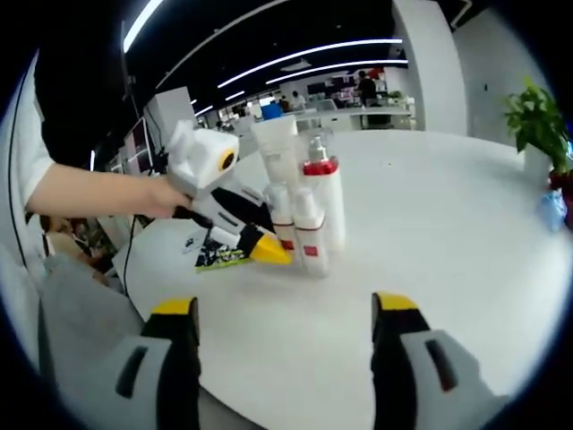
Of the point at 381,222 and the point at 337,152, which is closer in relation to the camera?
the point at 381,222

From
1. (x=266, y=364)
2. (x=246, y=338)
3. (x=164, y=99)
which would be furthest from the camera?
(x=164, y=99)

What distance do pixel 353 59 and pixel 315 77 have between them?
1.280m

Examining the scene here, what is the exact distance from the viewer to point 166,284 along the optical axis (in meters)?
0.274

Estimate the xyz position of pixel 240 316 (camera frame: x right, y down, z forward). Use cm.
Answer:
(-5.4, 12.6, 20.1)

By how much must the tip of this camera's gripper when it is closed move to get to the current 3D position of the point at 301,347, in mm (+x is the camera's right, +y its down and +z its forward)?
(5, 79, 26)

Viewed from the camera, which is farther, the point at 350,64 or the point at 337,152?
the point at 350,64

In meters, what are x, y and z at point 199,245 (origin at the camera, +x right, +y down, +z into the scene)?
(-0.178, 0.065, 0.358)

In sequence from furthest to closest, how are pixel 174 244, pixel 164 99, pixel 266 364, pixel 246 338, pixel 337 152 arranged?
pixel 164 99 → pixel 337 152 → pixel 174 244 → pixel 246 338 → pixel 266 364

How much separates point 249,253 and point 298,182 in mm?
103

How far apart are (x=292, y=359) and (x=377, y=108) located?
10.184 ft

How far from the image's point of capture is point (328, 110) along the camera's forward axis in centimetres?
311.0

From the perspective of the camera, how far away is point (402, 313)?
6.5cm

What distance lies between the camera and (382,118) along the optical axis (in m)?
2.537

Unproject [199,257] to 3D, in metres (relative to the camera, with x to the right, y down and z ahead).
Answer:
(-0.159, 0.082, 0.318)

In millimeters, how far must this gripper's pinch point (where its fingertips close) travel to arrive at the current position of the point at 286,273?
122

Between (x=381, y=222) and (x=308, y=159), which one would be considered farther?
(x=381, y=222)

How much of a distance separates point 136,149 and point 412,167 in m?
1.013

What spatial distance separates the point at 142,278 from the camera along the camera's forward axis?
11.82 inches

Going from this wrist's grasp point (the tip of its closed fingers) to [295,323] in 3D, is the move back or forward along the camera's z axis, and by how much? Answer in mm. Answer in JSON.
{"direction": "forward", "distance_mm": 52}

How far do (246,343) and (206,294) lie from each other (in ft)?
0.353

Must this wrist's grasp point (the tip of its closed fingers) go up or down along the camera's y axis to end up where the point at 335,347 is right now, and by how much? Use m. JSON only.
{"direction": "down", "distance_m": 0.075}

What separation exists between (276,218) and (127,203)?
189 mm

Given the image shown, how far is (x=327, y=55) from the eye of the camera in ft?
12.213

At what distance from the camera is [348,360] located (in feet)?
0.420

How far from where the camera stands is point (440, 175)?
35.1cm

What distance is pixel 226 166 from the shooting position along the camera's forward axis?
0.198m
